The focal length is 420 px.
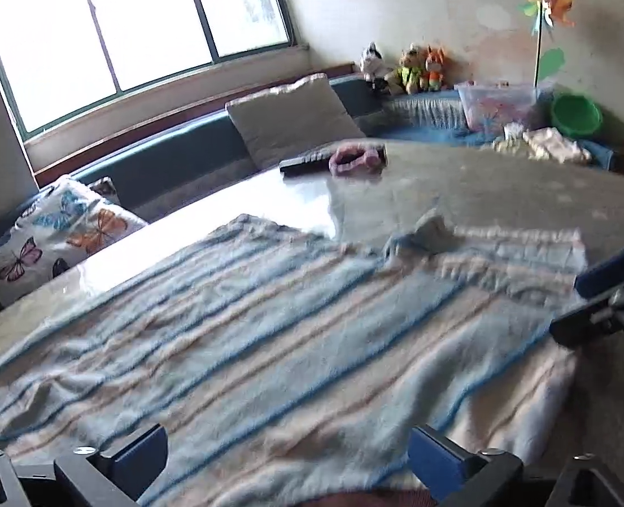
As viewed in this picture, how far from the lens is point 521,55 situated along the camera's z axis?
1.67 meters

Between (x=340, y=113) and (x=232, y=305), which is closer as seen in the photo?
(x=232, y=305)

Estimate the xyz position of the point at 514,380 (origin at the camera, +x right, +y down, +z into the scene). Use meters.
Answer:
(0.099, 0.057, 0.179)

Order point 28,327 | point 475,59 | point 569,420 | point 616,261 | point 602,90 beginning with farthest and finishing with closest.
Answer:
point 475,59
point 602,90
point 28,327
point 616,261
point 569,420

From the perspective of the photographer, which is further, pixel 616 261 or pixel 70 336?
pixel 70 336

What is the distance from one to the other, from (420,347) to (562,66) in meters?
1.81

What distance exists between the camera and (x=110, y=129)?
2.23m

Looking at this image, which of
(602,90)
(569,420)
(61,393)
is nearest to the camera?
(569,420)

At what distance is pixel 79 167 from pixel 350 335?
2.13 meters

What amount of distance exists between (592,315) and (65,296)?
508 millimetres

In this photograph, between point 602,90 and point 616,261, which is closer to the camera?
point 616,261

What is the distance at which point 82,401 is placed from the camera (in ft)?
0.82

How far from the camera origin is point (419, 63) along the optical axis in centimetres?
213.6

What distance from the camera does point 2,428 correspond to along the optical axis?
231mm

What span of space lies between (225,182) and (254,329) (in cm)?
176.4

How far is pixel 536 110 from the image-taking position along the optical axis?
1.55 metres

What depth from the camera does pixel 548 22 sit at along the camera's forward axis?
4.500 ft

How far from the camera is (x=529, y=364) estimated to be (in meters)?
0.19

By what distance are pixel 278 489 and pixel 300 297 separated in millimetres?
154

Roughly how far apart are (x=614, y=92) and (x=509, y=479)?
6.451 ft

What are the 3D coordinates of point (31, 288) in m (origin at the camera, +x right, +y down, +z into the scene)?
(-0.936, 0.081, 1.182)

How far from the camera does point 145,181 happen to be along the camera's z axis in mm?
1757

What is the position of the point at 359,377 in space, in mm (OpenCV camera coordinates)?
(25, 64, 209)
